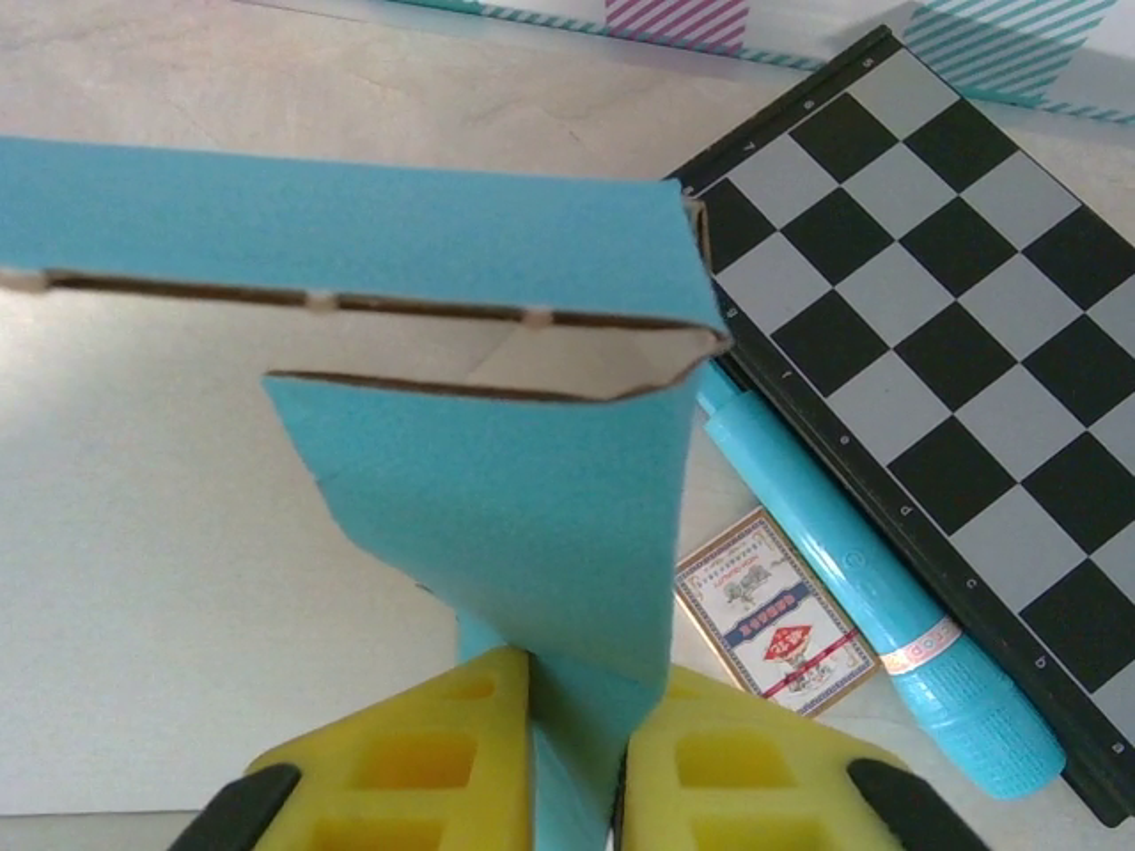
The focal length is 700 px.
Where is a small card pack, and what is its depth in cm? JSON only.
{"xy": [775, 612], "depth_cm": 32.2}
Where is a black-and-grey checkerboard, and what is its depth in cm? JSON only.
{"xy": [940, 321], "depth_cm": 32.4}
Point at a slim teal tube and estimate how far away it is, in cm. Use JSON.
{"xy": [869, 568], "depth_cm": 30.8}
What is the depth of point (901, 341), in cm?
32.4
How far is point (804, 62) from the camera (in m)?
0.42
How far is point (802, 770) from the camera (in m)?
0.06
